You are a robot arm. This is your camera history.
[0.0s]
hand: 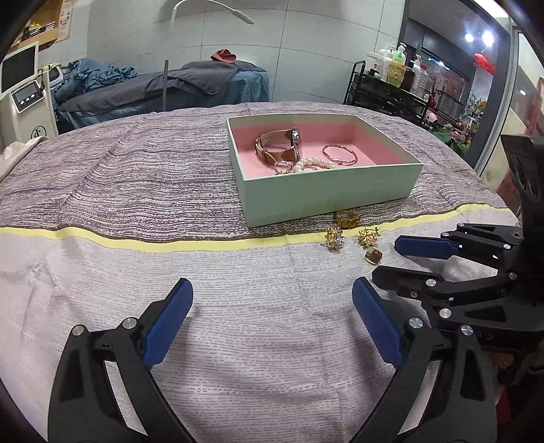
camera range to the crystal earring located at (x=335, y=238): 17 centimetres
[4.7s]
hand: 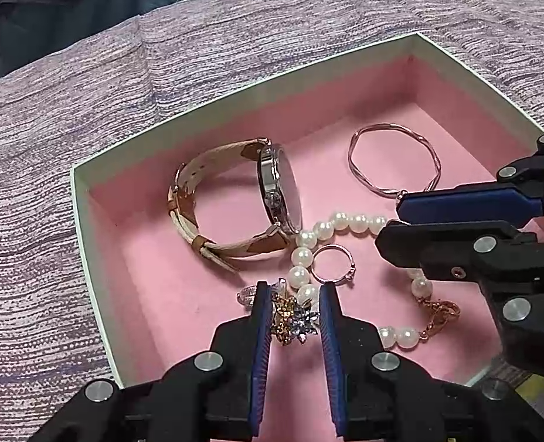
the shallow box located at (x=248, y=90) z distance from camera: 16 centimetres
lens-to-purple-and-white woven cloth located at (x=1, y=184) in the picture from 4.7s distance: 20 centimetres
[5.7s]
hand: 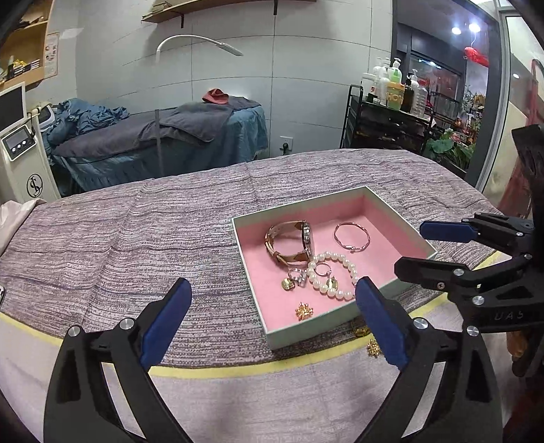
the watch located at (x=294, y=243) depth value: 28 centimetres
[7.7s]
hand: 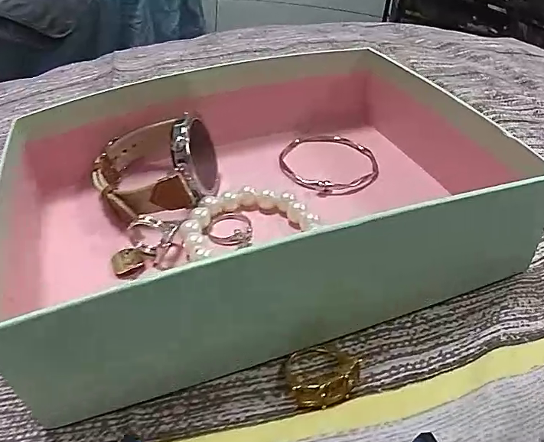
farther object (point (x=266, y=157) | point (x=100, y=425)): Point (x=266, y=157)
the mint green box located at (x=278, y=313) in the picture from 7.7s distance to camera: 14 centimetres
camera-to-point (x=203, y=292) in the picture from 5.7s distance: 23 centimetres
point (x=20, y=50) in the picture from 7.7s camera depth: 72 centimetres
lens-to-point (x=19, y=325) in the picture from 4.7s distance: 15 centimetres
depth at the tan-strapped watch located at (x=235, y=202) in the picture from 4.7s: 18 centimetres
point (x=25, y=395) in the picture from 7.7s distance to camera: 12 centimetres
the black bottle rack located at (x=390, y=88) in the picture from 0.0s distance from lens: 67 centimetres
